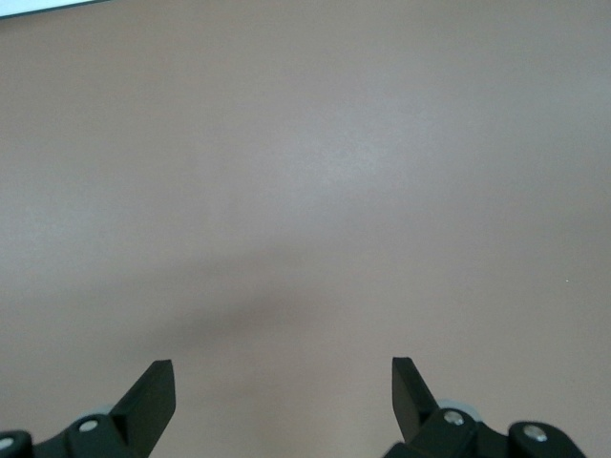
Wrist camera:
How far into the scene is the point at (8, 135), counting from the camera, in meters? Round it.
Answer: 0.61 meters
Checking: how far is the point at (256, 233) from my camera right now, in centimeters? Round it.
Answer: 62 centimeters
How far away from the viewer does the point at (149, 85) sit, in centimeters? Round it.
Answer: 61 centimeters
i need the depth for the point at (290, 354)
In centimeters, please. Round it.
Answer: 63 centimeters
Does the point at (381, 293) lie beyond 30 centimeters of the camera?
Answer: Yes
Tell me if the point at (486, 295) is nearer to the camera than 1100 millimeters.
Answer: Yes
